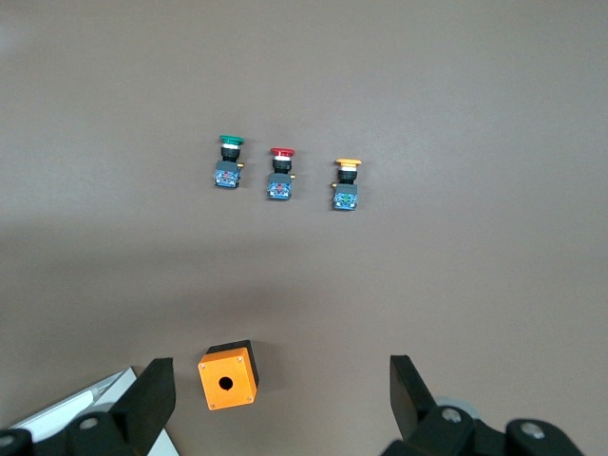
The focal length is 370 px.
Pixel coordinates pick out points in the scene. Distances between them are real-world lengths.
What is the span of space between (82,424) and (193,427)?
630 mm

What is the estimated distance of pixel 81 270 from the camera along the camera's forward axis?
614 millimetres

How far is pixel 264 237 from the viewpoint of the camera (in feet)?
1.976

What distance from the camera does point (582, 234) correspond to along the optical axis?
1.933ft

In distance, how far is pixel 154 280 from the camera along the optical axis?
24.16 inches

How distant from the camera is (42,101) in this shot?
585mm

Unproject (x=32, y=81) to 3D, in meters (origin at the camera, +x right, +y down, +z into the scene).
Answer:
(-0.437, -0.237, 0.581)

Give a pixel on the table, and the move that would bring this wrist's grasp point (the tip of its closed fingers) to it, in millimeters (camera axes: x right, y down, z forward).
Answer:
(280, 385), offset (-33, 208, 466)

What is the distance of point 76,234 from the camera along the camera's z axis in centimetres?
60.7

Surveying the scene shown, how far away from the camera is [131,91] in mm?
580

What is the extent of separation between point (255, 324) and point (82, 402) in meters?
0.282

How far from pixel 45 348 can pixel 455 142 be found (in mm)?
771

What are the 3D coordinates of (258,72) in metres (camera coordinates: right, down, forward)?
(-0.074, -0.245, 0.573)

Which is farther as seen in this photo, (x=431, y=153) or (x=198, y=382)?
(x=198, y=382)

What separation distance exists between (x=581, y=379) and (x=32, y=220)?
96.0 centimetres

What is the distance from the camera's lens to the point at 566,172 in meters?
0.579
